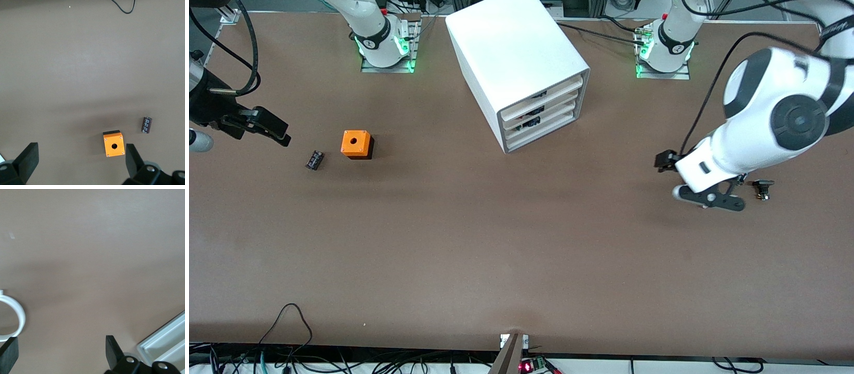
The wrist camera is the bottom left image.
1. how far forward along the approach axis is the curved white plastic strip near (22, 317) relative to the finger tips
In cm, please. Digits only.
30.9
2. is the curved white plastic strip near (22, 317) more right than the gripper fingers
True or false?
False
